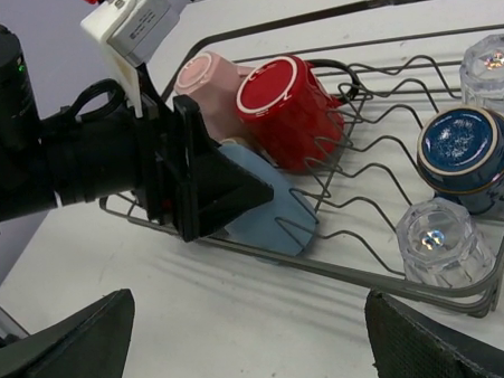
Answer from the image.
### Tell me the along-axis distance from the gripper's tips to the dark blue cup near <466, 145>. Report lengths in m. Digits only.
0.136

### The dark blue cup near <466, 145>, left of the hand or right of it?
right

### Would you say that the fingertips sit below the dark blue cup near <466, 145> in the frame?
yes

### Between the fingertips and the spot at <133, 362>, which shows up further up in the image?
the fingertips

